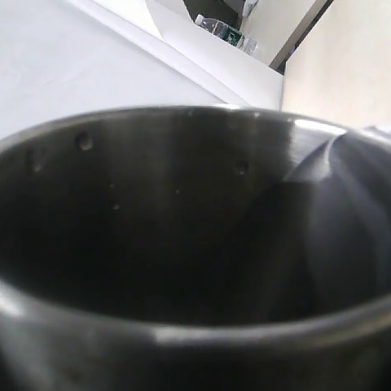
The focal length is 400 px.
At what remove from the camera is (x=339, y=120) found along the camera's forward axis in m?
0.549

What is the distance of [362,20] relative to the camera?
61.5 cm

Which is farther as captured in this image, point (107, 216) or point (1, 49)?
point (1, 49)

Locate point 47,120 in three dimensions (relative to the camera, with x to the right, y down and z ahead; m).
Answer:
(-0.218, -0.109, 0.586)

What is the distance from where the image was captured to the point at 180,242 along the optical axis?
148 mm

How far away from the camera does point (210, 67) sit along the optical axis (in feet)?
2.647

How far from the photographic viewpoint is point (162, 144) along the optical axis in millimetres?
134

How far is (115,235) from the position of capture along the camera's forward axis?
5.46 inches

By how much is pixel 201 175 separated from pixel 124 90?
23.47 inches

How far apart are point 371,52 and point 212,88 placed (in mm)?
343

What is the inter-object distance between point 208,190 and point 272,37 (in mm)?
1262

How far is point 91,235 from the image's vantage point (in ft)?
0.434

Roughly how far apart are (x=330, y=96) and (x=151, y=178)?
0.540 meters

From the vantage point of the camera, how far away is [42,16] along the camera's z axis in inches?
26.01

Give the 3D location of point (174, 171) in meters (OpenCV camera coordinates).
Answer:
(-0.007, -0.008, 0.139)

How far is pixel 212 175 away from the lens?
0.463 ft

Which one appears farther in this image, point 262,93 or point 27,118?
point 262,93

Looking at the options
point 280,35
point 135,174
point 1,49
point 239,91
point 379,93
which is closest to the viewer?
point 135,174

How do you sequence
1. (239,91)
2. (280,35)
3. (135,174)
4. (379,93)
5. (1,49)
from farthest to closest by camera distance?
(280,35) > (239,91) > (1,49) > (379,93) > (135,174)

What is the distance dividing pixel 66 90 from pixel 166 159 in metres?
0.557

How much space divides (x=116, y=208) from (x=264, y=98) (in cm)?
75.8

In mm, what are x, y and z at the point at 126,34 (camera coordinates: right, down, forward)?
(-131, -303, 746)

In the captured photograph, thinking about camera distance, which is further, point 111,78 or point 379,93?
point 111,78
